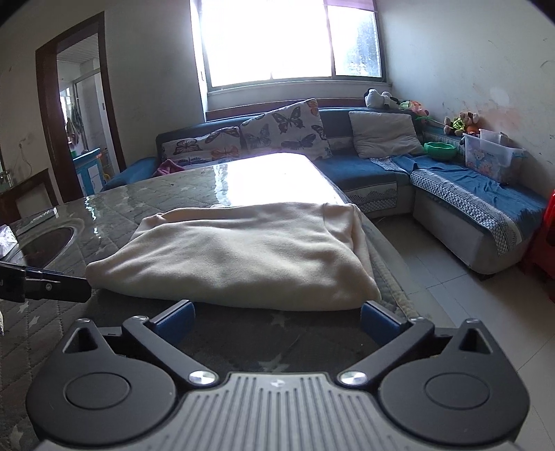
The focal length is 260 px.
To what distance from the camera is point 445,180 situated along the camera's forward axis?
1.23m

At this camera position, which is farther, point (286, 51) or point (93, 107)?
point (93, 107)

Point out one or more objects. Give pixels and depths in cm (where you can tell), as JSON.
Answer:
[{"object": "blue corner sofa", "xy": [364, 170], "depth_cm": 151.1}, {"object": "clear storage box", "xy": [489, 158]}, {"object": "green bowl", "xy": [441, 150], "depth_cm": 150.5}, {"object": "grey pillow", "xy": [383, 139], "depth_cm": 182.2}]

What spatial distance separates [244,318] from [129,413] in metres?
0.16

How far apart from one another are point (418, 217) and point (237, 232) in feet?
5.06

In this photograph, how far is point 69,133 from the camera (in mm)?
2477

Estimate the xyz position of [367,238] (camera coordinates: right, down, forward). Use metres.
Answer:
(0.099, -0.003, 0.271)

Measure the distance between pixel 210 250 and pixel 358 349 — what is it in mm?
161

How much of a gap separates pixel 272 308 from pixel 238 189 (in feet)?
0.99

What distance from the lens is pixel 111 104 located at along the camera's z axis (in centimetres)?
163.0

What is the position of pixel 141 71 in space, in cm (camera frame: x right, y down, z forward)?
(-110.0, -138.3, 156.0)

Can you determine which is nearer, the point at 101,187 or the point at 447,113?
the point at 447,113

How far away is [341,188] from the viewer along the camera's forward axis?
4.706 ft

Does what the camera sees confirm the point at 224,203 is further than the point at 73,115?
No

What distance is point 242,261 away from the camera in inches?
8.78

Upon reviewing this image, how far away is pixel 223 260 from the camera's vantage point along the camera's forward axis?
0.751 ft

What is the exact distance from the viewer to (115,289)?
8.65 inches

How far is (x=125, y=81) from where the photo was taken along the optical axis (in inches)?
61.49
